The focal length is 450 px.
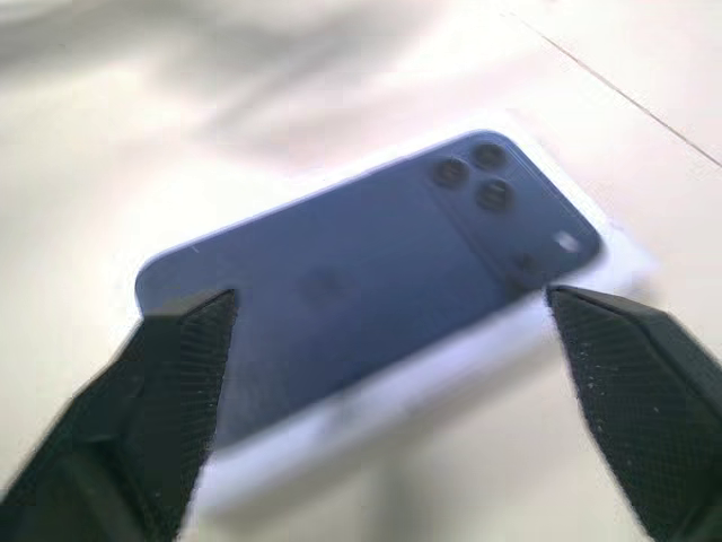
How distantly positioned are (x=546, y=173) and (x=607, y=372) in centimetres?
14.8

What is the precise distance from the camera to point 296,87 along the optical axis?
261 millimetres

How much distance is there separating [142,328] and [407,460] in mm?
105

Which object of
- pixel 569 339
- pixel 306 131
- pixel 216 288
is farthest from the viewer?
pixel 306 131

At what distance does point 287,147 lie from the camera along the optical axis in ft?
0.764

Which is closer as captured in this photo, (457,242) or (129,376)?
(129,376)

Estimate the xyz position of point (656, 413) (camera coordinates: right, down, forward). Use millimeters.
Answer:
(46, 22, 67)

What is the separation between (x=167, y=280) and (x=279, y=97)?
142 millimetres

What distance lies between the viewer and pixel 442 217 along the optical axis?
0.170m

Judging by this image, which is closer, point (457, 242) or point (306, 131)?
point (457, 242)

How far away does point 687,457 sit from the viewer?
0.062m

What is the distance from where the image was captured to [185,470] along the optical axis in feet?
0.234

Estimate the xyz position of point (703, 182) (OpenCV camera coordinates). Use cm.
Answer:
(17.0, -4.3, 21.4)

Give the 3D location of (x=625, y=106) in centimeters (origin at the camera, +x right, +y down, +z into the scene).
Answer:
(15.2, -9.3, 24.8)

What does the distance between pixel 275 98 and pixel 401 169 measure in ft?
0.371

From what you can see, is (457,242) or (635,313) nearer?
(635,313)

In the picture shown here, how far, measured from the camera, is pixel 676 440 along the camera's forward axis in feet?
0.209

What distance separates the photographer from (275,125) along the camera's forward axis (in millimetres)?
243

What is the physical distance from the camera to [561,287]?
0.322 feet

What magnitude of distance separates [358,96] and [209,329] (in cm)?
20.5

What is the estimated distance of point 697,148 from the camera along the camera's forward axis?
0.757 ft

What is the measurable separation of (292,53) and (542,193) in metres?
0.187

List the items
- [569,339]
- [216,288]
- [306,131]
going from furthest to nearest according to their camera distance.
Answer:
[306,131]
[216,288]
[569,339]
